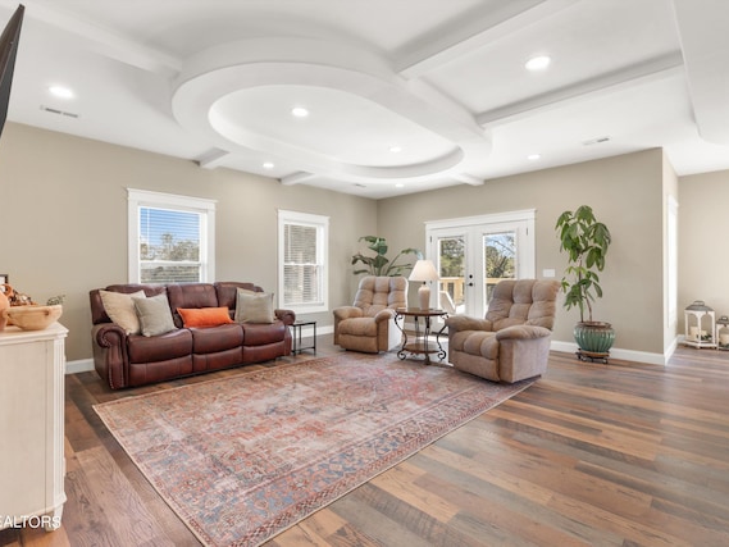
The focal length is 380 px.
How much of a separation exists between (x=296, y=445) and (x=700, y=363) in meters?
5.23

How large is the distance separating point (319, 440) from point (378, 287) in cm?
362

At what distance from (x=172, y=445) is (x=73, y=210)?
3312 mm

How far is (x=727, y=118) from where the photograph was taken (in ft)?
11.6

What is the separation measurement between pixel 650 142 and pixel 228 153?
201 inches

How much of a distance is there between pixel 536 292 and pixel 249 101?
3644mm

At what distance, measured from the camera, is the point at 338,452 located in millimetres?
2415

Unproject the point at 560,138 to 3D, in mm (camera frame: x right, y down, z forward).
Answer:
(2312, -1590, 4535)

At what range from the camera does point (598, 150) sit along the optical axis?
4973 millimetres

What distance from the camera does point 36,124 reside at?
13.1ft

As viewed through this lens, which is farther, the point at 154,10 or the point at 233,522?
the point at 154,10

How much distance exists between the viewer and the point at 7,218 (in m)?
3.85

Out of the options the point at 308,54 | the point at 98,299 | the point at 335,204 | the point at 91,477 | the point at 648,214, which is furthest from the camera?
the point at 335,204

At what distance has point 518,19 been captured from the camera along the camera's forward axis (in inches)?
89.4

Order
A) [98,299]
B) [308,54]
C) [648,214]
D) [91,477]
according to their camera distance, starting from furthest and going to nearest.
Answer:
[648,214], [98,299], [308,54], [91,477]

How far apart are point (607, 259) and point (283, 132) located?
4.59 metres

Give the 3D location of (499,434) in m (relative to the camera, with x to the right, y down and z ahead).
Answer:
(0.94, 1.14, 2.69)

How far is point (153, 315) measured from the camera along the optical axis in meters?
3.96

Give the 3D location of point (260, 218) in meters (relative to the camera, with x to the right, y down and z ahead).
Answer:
(-1.68, -0.89, 6.10)

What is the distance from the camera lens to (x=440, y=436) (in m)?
2.66

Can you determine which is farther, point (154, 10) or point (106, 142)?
point (106, 142)

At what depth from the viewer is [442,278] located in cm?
701

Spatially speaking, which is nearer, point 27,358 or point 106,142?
point 27,358
